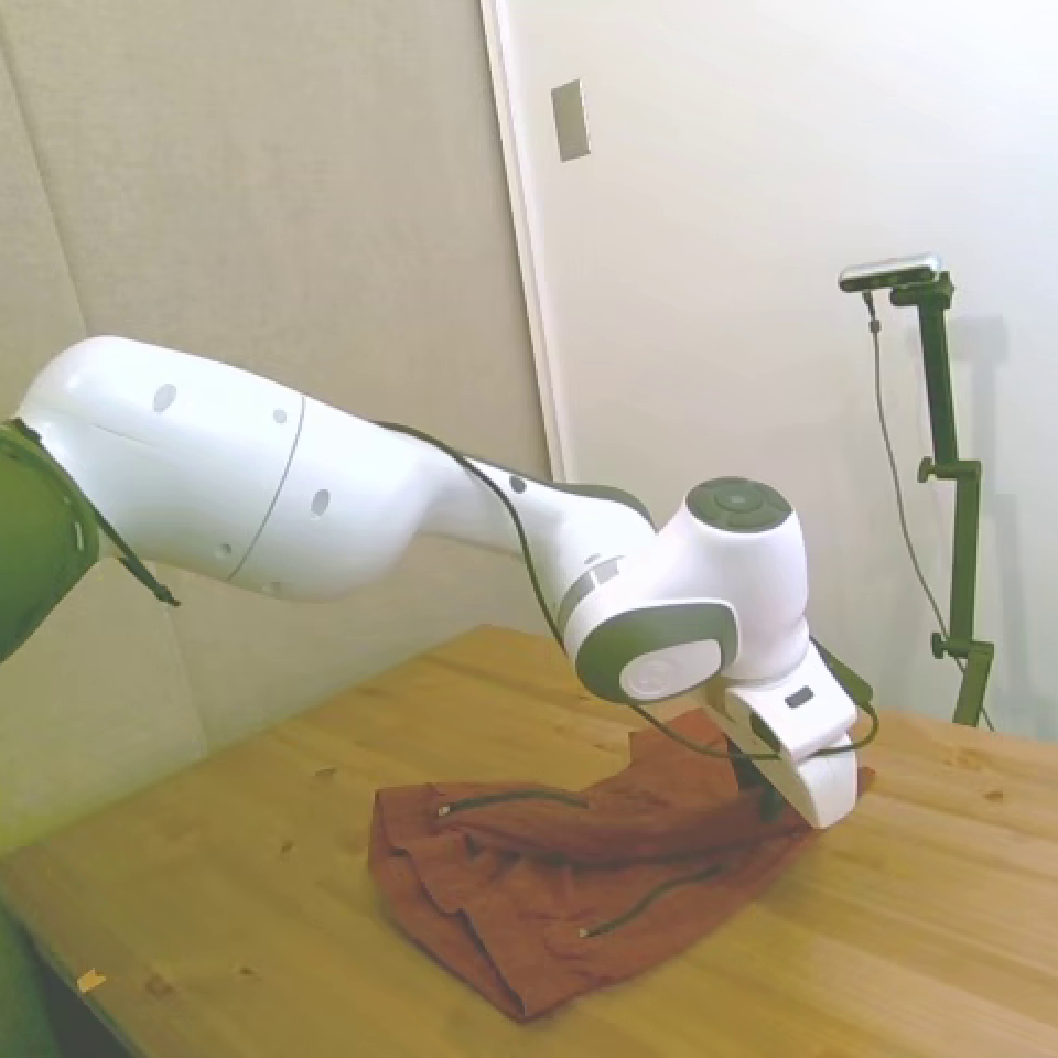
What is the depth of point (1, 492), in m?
0.333
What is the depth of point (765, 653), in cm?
60.1
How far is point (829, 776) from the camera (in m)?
0.612
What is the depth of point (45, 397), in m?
0.380
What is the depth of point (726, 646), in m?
0.563
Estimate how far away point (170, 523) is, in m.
0.404
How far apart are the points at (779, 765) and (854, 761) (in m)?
0.061
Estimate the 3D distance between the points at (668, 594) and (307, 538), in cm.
22.7
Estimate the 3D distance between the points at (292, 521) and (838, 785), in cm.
41.9
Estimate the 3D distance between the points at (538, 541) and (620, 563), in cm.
8.2
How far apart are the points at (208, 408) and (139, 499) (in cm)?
5.1
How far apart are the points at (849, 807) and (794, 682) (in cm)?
10.7
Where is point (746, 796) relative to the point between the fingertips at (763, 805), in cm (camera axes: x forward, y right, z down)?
0.2, -1.5, -0.7
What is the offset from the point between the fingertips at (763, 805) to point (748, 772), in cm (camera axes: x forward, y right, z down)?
-1.5, -1.6, -3.4
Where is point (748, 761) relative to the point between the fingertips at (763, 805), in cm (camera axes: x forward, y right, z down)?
-2.4, -1.7, -4.6
